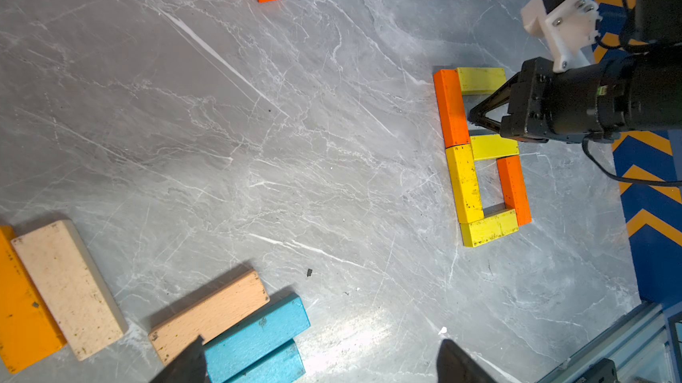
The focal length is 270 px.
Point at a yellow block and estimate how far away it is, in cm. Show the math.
Pixel: (463, 177)
Endpoints: (458, 145), (472, 221)
Span in pixels = sqrt((472 - 458)**2 + (221 - 145)**2) = 77 px
True span ~ 9.0 cm
Depth = focal length * true span / span in pixels = 270 * 9.0 / 77 = 31.6 cm
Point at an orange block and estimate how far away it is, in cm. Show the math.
Pixel: (445, 77)
Endpoints: (445, 69), (457, 144)
Span in pixels = sqrt((457 - 445)**2 + (144 - 69)**2) = 76 px
True span ~ 8.9 cm
Depth = focal length * true span / span in pixels = 270 * 8.9 / 76 = 31.6 cm
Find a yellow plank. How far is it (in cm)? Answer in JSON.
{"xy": [492, 147], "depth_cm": 35.4}
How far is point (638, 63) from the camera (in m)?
0.20
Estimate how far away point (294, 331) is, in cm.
23.9
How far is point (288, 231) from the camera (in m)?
0.26
